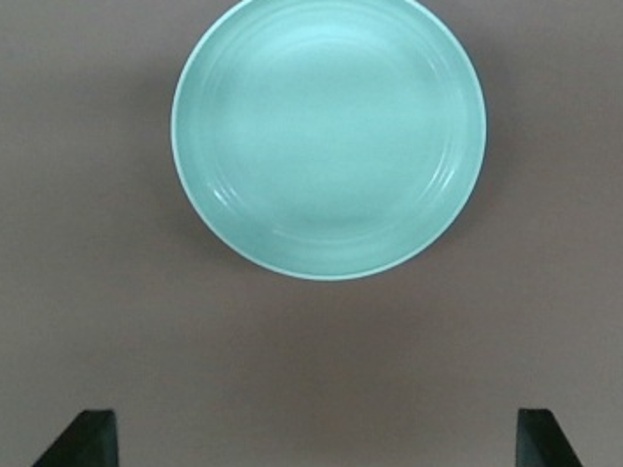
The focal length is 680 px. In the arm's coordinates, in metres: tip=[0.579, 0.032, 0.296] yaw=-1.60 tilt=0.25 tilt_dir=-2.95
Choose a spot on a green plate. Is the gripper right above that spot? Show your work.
Green plate: at (327, 125)
Where the gripper would land: (319, 115)
Error right in the picture ≈ 0.005 m
Error up in the picture ≈ -0.008 m
Picture right, in the arm's axes = (cos(yaw), sin(yaw)) = (cos(-1.60), sin(-1.60)) = (-0.029, -1.000)
Picture up, in the arm's axes = (-sin(yaw), cos(yaw)) = (1.000, -0.029)
Move = error right × picture right + error up × picture up = 0.005 × (-0.029, -1.000) + (-0.008) × (1.000, -0.029) = (-0.008, -0.005) m
Target = tip + move = (0.579, 0.032) + (-0.008, -0.005) = (0.571, 0.027) m
Length of the move = √((-0.008)² + (-0.005)²) = 0.009 m
Lined up (within 0.02 m)? 0.009 < 0.02, so yes
